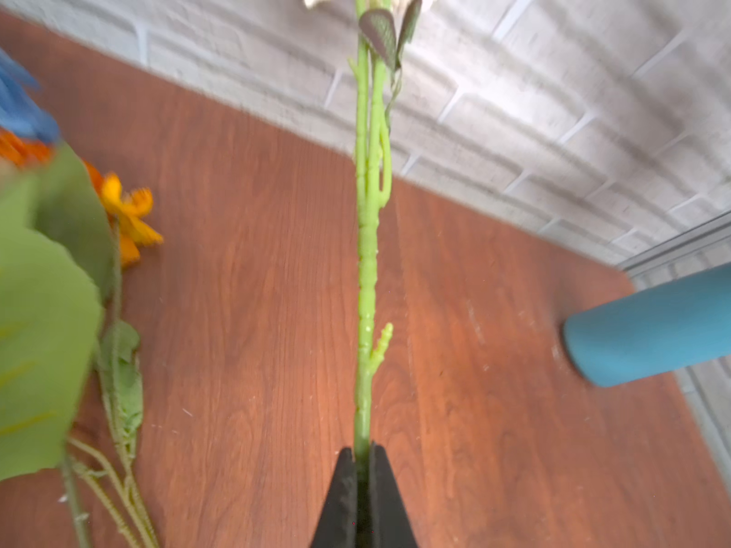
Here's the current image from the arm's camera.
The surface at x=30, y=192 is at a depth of 10.7 centimeters.
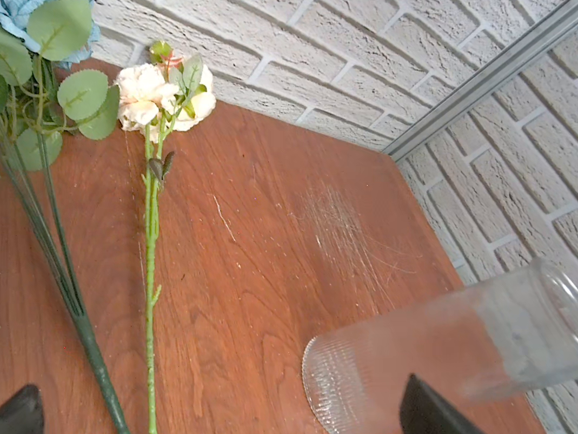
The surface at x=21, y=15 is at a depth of 21.1 centimeters.
